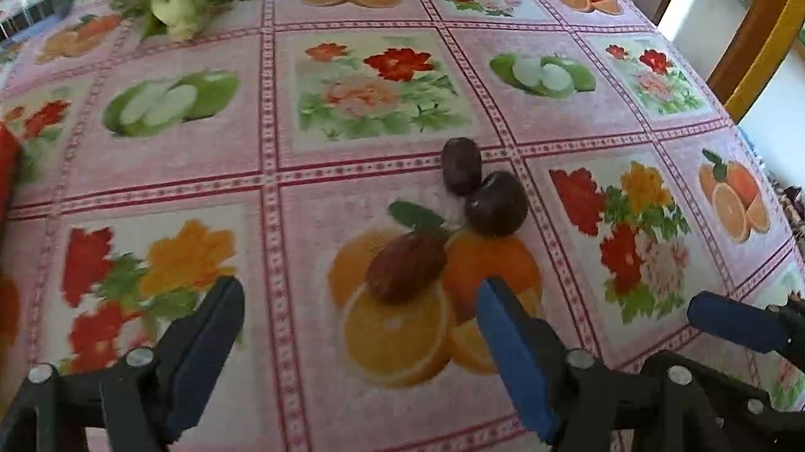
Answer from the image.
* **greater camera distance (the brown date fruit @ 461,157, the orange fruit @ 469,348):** The brown date fruit
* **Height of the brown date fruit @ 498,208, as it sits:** 0.8 inches
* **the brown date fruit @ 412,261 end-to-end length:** 1.3 inches
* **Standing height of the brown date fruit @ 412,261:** 0.6 inches
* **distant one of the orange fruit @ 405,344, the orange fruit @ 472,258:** The orange fruit @ 472,258
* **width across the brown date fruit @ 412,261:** 0.8 inches
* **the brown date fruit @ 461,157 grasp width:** 0.7 inches
